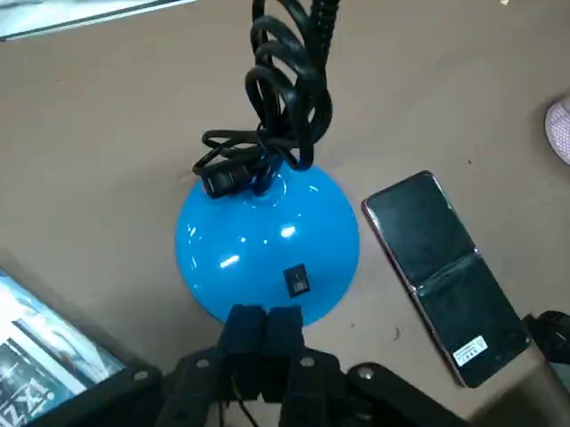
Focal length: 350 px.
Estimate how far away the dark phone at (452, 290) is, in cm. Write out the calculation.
Actual size ~ 16.9 cm
Edges: (390, 186), (500, 369)
Size in pixels = sqrt((500 - 390)**2 + (369 - 186)**2) = 214 px
Distance = focal length * actual size / size in pixels = 350 * 16.9 / 214 = 27.6 cm
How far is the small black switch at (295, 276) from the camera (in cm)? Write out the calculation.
Actual size ~ 1.8 cm
Edges: (293, 267), (301, 293)
Size in pixels = sqrt((301 - 293)**2 + (293 - 267)**2) = 27 px
Distance = focal length * actual size / size in pixels = 350 * 1.8 / 27 = 23.3 cm
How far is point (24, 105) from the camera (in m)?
0.256
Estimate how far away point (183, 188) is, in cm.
26.4
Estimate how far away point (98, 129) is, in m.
0.262
